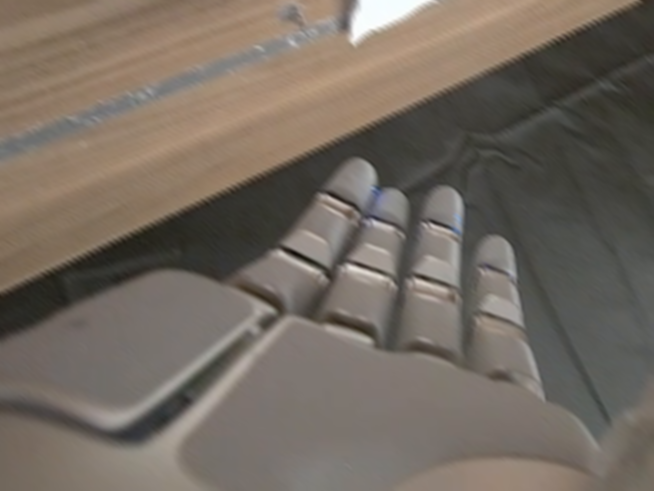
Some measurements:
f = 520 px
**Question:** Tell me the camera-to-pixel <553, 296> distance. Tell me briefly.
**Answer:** Around 55.1 centimeters.

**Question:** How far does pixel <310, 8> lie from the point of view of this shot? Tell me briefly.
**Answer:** About 26.8 centimeters.

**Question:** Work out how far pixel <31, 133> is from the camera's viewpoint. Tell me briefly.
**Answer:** 27.5 centimeters, roughly.

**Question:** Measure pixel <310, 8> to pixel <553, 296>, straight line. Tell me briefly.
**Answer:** About 41.7 centimeters, straight-line.

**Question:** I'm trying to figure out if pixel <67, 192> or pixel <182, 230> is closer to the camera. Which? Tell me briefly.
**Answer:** pixel <67, 192>

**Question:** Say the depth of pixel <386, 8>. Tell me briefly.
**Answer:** Pixel <386, 8> sits about 28.5 centimeters away.

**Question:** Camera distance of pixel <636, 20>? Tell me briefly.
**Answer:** Estimated at 59.7 centimeters.

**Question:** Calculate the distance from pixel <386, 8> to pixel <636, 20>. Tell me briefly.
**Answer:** Straight line: 50.3 centimeters.

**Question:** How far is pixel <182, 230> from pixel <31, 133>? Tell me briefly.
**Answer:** About 26.3 centimeters, straight-line.

